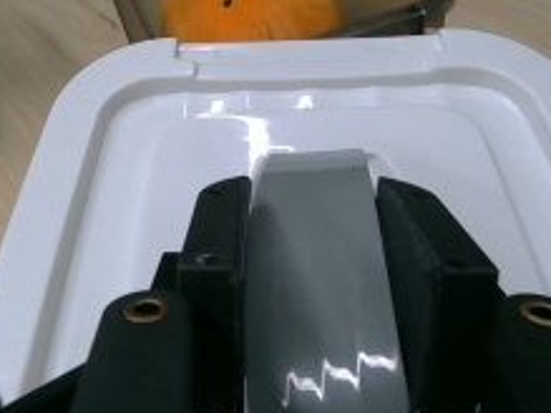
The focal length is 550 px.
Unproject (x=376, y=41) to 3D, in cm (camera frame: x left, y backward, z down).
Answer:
(-3.4, -18.4, -5.6)

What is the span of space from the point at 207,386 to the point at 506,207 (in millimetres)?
97

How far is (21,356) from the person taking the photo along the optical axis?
103 millimetres

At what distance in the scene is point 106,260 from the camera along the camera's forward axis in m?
0.131

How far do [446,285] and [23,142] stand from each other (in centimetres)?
42.8

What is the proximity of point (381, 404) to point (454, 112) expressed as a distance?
11.7 cm

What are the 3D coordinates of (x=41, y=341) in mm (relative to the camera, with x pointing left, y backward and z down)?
(47, -109, 27)

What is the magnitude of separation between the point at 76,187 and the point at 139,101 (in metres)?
0.044

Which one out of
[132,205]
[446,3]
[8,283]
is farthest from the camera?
[446,3]

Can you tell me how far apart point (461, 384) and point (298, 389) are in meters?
0.022

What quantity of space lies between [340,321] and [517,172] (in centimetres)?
9.6

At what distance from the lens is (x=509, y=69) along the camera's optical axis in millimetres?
174

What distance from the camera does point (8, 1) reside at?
58.3 centimetres

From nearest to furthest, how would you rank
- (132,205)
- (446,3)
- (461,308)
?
(461,308) < (132,205) < (446,3)

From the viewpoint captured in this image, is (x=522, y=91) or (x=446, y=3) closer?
(x=522, y=91)

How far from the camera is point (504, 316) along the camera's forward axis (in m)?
0.071

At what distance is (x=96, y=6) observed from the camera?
551mm

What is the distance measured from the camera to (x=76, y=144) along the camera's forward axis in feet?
0.525

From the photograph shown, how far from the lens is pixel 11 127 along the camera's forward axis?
0.444 meters

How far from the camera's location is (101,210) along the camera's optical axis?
0.481 feet

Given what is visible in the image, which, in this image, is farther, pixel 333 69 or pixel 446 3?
pixel 446 3

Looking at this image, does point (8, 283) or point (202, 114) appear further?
point (202, 114)

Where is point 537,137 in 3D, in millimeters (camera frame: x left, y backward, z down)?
(-78, -164, -21)
